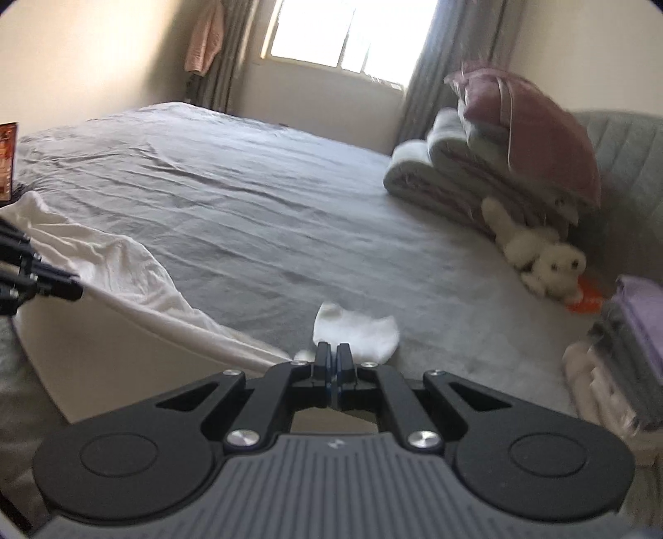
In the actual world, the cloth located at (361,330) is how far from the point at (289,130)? Roughly 149.1 cm in a straight line.
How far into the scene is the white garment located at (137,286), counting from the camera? Estimated at 24.9 cm.
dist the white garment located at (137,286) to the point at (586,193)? 91.9 cm
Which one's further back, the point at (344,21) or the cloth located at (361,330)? I think the point at (344,21).
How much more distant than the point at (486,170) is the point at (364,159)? by 53.3 cm
